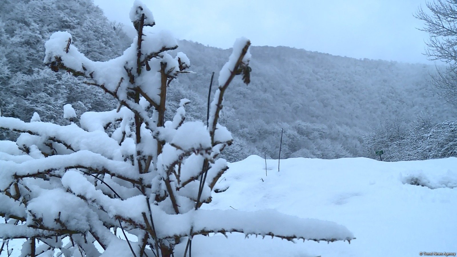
i need the depth for the thin twig at (209, 99)
Answer:
around 88.8 centimetres
i need the depth for the wooden stake in snow at (280, 150)
Answer:
around 268.4 centimetres
i need the depth for the spot at pixel (259, 217)
Answer:
around 84.9 centimetres
i need the depth for the spot at pixel (235, 72)
Answer:
around 75.7 centimetres
i need the depth for the spot at pixel (121, 171)
Answer:
around 101.3 centimetres
